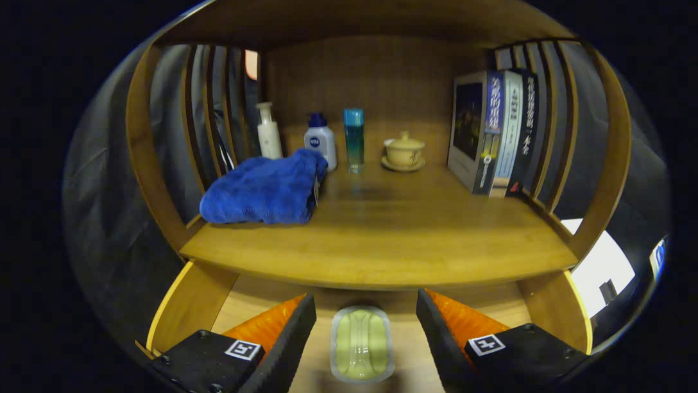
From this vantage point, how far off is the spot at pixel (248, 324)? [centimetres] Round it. 8 cm
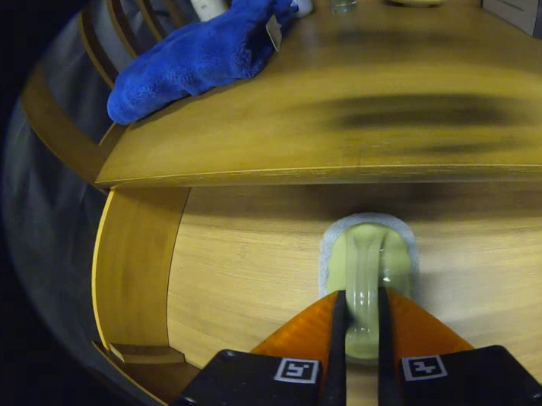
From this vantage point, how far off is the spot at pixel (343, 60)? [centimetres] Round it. 14 cm
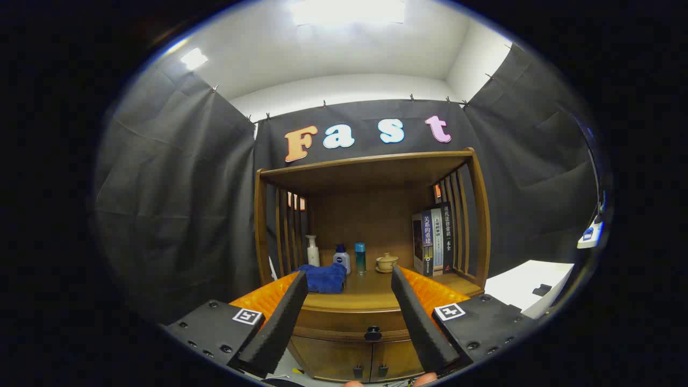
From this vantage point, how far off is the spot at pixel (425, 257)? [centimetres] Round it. 50 cm
